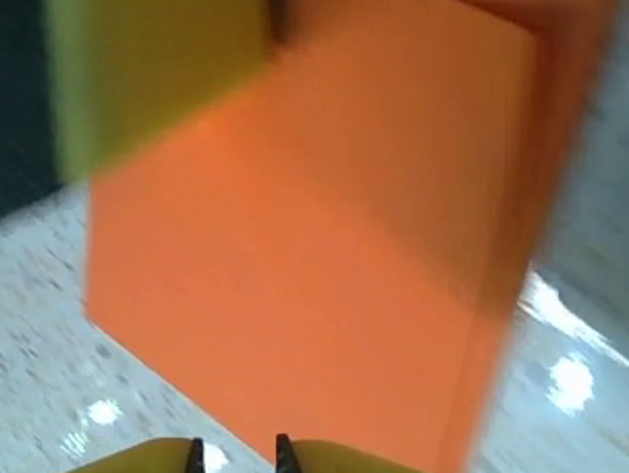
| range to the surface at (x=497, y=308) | 12cm |
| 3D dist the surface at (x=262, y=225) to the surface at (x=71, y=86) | 5cm |
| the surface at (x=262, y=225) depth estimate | 14cm |
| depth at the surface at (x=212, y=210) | 15cm |
